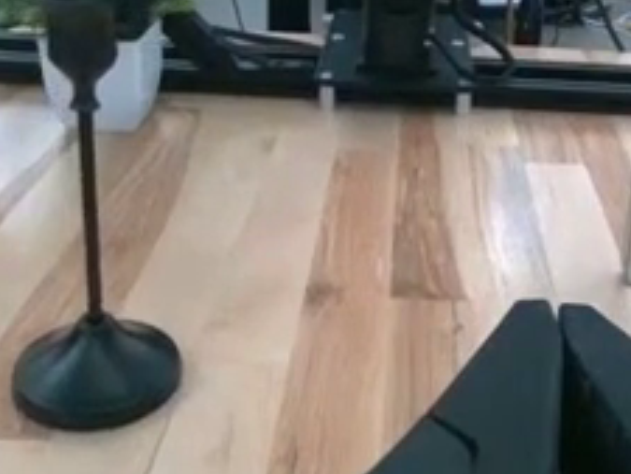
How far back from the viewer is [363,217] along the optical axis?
1.815 ft

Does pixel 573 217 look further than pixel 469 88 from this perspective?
No

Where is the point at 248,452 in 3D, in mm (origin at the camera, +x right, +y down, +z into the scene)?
(-25, 85, 376)

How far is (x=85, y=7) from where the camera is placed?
33.6cm

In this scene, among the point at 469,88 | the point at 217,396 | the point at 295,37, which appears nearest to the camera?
the point at 217,396

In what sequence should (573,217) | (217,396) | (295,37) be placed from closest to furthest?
1. (217,396)
2. (573,217)
3. (295,37)

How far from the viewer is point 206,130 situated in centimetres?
67.6

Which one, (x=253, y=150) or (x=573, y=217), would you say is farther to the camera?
(x=253, y=150)

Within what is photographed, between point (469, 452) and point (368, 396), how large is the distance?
1.113 feet

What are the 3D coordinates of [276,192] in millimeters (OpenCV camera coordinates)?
(-22, -29, 585)

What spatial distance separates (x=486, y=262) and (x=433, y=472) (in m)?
0.45

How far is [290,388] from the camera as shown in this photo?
411 mm

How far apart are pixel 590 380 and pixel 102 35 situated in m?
0.29

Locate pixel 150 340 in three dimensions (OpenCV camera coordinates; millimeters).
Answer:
(-70, 45, 422)

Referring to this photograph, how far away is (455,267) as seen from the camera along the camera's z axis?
501mm

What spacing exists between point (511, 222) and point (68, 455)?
289mm

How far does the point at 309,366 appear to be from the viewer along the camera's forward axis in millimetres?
425

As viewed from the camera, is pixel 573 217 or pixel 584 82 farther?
pixel 584 82

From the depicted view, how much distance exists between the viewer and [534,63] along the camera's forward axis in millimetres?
769

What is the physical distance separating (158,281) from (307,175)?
0.15 metres

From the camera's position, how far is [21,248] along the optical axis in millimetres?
525

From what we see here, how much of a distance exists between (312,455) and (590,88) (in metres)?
0.47

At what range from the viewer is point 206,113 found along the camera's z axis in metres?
0.70
